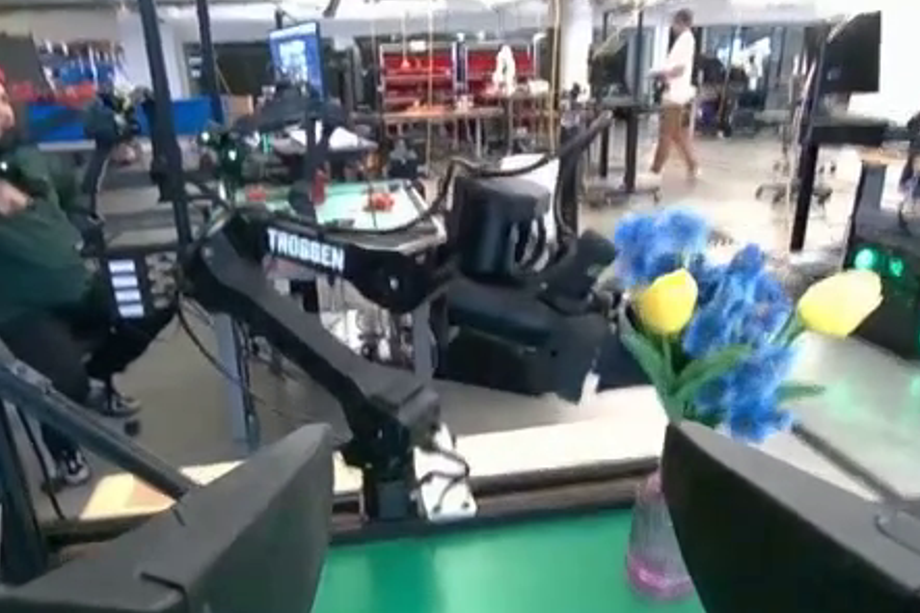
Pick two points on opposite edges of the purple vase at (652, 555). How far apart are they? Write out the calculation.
True span ~ 9.2 cm
Opposite edges: (635, 498), (665, 599)
Span in pixels = sqrt((665 - 635)**2 + (599 - 498)**2) = 105 px
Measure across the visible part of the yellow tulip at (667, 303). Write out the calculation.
True span ~ 3.7 cm
Opposite edges: (656, 281), (681, 330)
Span in pixels = sqrt((681 - 656)**2 + (330 - 281)**2) = 55 px
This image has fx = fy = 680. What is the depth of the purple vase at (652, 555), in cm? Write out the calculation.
Depth = focal length * true span / span in pixels = 680 * 9.2 / 105 = 59.6 cm
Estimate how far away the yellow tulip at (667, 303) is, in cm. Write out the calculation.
Depth = focal length * true span / span in pixels = 680 * 3.7 / 55 = 45.7 cm
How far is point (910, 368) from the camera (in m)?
2.90
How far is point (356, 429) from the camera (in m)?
0.67
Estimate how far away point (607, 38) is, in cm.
447.9
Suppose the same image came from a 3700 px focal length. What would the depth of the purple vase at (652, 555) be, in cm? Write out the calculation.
Depth = focal length * true span / span in pixels = 3700 * 9.2 / 105 = 324.2 cm
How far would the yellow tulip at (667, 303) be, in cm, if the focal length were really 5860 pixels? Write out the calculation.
Depth = focal length * true span / span in pixels = 5860 * 3.7 / 55 = 394.2 cm
